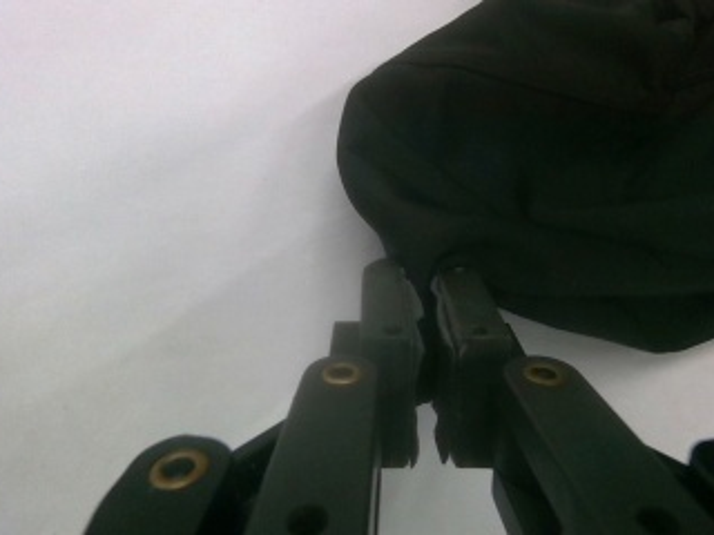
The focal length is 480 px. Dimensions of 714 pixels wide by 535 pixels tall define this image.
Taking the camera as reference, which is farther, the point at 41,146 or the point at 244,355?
the point at 41,146

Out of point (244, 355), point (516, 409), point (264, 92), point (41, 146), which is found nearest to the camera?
point (516, 409)

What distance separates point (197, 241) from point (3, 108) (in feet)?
0.278

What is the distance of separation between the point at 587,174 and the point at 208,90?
0.139 meters

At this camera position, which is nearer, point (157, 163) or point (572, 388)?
point (572, 388)

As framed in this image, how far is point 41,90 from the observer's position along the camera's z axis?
0.558 feet

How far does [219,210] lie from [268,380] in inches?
2.30

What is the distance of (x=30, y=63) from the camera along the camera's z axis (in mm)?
175

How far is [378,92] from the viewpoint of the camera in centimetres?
14.2

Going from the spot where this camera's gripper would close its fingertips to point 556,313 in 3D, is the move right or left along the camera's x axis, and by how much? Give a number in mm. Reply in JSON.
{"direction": "right", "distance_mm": 43}

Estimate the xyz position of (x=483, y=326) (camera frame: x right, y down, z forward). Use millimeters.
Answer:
(21, 10, 81)

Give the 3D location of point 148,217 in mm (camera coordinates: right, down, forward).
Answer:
(-66, -16, 153)

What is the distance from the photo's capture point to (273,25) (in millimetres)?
204

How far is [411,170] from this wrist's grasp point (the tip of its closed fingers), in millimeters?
43

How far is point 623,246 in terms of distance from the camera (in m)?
0.139

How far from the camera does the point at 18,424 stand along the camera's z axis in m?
0.120

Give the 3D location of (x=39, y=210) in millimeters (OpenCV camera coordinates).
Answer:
(-97, -17, 148)

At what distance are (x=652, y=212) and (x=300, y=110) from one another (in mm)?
126

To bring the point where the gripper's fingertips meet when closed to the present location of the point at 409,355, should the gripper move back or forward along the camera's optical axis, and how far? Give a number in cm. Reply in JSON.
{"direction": "back", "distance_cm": 3.2}

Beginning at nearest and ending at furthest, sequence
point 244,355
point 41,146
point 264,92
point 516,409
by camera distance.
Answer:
point 516,409 → point 244,355 → point 41,146 → point 264,92

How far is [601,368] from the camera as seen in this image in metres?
0.150

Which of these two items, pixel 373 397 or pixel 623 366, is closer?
pixel 373 397

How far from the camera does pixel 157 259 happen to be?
146mm

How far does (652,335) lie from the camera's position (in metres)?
0.148

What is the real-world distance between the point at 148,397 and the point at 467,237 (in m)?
0.093

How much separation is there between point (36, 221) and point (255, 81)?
0.300 ft

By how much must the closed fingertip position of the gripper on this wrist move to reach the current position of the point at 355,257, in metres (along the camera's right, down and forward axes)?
(-0.013, -0.010, 0.045)
